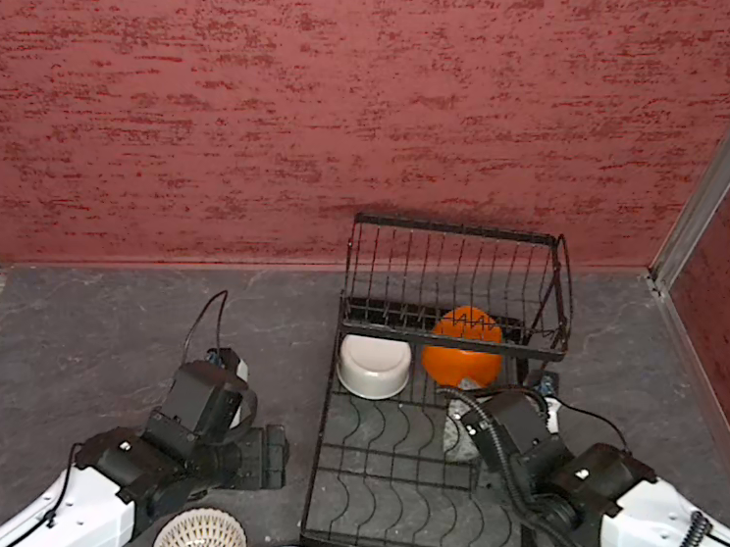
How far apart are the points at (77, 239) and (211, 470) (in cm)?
69.4
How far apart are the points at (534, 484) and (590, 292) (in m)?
0.698
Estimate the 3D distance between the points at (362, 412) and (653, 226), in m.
0.616
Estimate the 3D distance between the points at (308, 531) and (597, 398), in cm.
49.7
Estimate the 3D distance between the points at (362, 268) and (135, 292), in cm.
43.8
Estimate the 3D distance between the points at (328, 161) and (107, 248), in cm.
42.5
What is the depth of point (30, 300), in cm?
120.2
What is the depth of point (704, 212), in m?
1.161
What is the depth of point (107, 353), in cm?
111.9
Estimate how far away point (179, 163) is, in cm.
109.8
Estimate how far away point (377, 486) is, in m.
0.969
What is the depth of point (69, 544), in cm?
51.0
